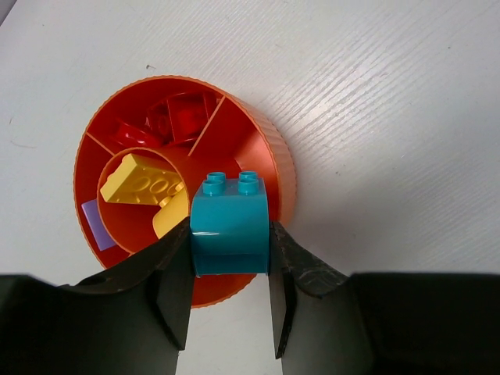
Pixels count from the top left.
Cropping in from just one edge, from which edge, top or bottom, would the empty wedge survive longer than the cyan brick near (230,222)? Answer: Bottom
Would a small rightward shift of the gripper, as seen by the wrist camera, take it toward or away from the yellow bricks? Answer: Away from
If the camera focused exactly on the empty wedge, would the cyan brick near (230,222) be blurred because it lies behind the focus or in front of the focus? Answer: In front of the focus
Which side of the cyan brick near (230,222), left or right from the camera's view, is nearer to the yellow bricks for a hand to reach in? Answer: Left
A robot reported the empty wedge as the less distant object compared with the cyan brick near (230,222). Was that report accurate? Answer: No
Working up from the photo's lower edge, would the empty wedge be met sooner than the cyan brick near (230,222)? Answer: No
